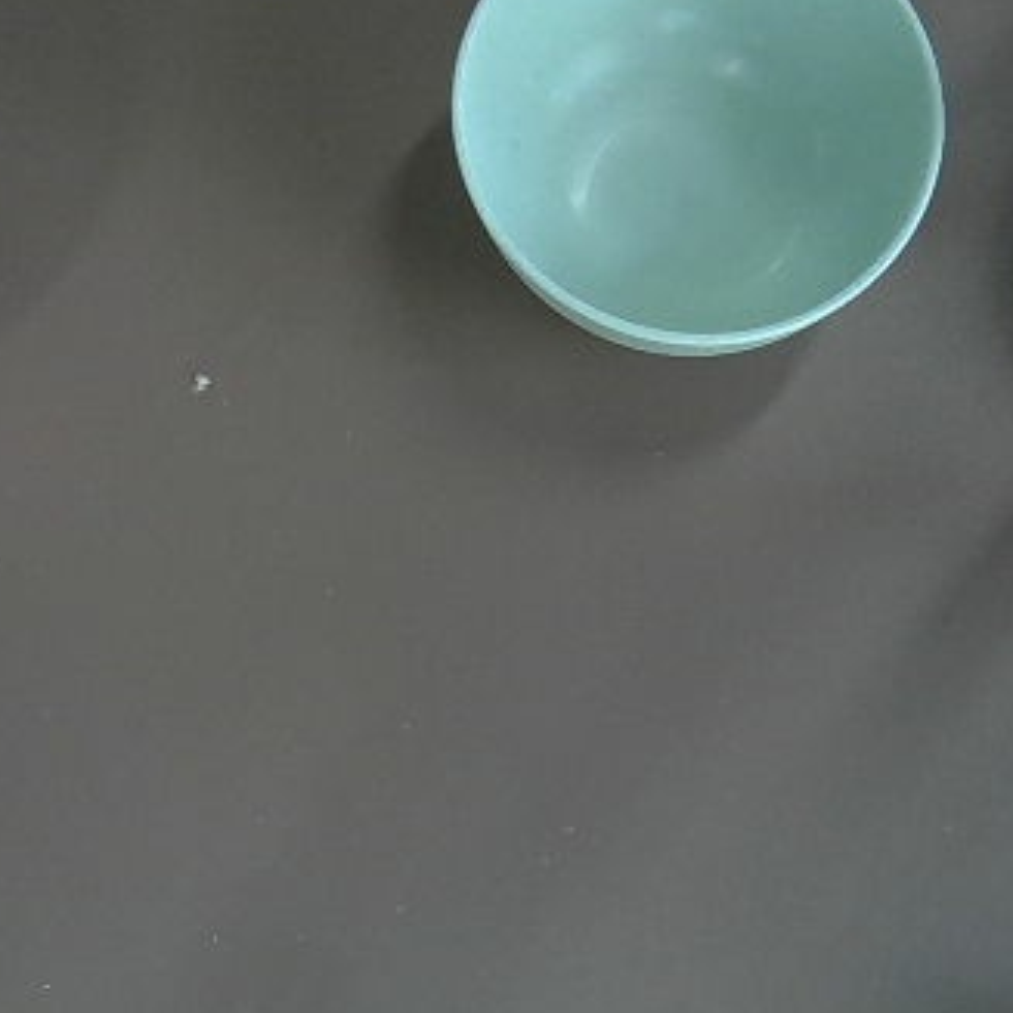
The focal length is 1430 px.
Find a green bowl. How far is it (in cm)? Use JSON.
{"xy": [701, 113], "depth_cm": 43.7}
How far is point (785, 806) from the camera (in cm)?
41.9
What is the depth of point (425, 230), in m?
0.441
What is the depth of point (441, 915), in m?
0.412
